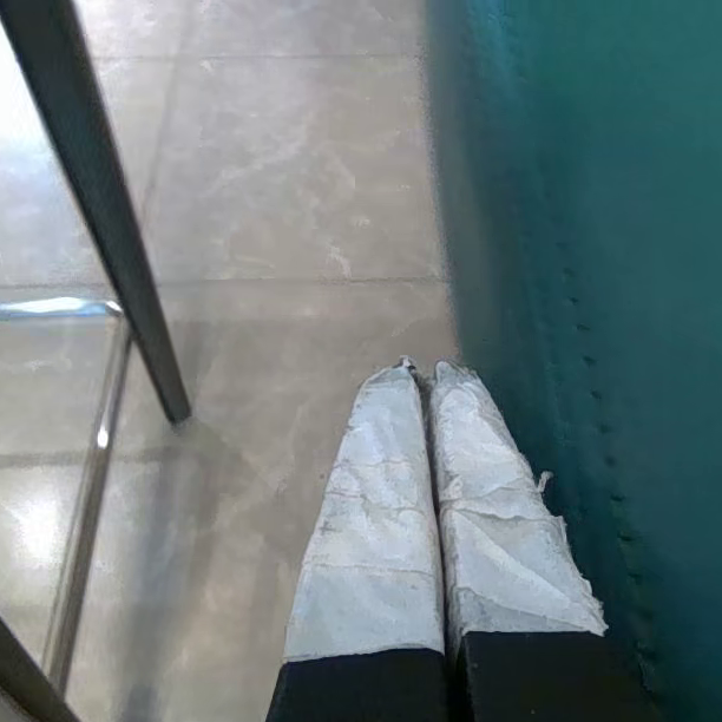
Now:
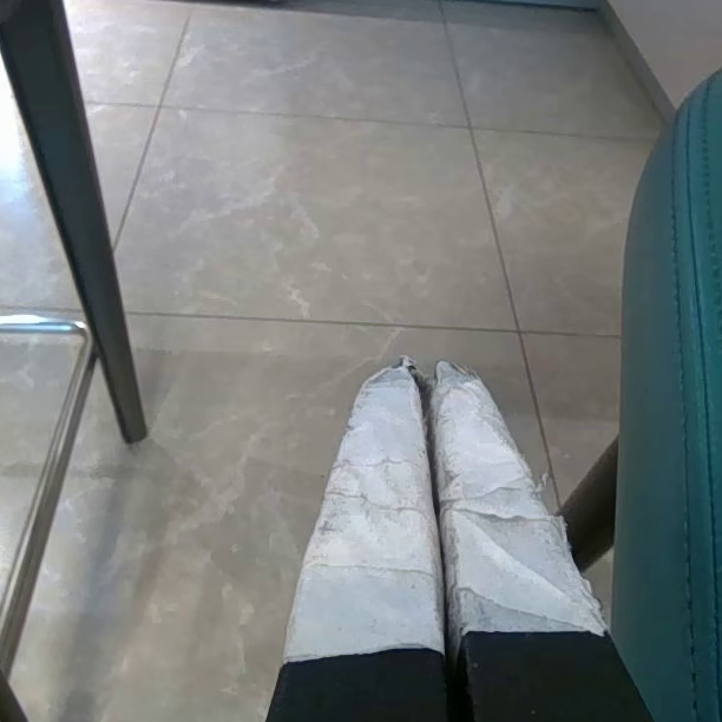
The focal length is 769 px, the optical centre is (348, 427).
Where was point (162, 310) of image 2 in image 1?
[198, 278]
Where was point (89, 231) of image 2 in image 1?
[113, 208]
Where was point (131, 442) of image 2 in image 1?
[175, 422]
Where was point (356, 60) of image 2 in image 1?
out of view
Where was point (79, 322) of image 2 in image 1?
[112, 303]
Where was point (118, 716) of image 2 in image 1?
[182, 710]
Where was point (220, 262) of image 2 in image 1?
[254, 223]
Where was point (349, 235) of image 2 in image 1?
[389, 183]
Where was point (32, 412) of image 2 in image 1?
[73, 395]
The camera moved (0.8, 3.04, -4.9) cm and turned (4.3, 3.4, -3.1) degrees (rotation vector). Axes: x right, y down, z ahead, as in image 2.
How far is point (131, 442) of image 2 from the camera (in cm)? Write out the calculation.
Match in image 1: (175, 422)
Lens distortion: small
Without the rotation = (175, 422) rotated by (-4.3, -3.4, 3.1) degrees = (125, 469)
Parallax in y = 469 - 442 = 27 px
Pixels from centre = 469 - 427 = 42 px
Depth = (focal length * move down - pixels from centre * move ahead) / parallax = (769 * 3.04 - 42 * (-4.9)) / 27 = (2337.76 - (-205.8)) / 27 = 2543.56 / 27 = 94.2 cm
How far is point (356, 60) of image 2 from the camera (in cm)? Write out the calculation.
Match in image 1: out of view, so can't triangulate
Depth by eye: about 166.2 cm
